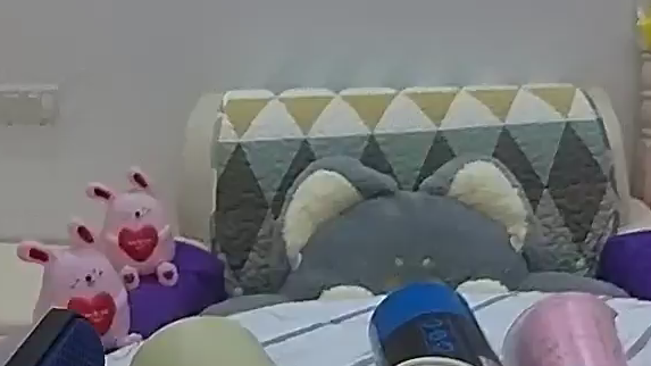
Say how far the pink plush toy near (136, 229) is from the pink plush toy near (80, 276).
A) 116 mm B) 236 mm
B) 236 mm

